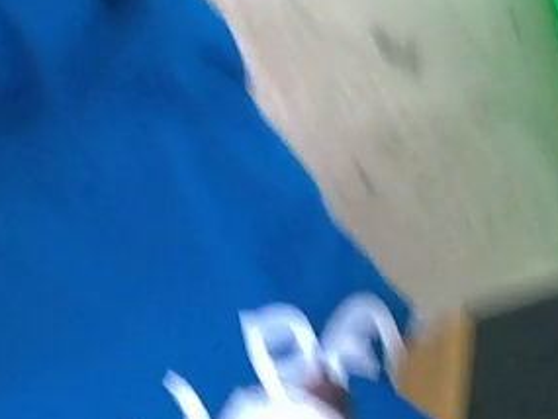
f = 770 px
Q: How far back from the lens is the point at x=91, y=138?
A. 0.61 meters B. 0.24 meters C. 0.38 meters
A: B
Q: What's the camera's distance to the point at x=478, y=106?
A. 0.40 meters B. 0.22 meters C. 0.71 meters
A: A
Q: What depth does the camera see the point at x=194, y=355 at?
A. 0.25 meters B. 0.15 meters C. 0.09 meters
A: A
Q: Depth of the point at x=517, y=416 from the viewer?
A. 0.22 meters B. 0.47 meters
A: A
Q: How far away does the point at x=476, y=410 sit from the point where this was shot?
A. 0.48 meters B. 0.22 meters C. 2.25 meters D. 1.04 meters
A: B
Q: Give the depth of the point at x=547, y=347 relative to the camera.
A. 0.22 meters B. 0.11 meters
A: A
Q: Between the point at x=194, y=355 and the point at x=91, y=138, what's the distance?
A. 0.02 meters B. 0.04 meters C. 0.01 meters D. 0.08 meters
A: D
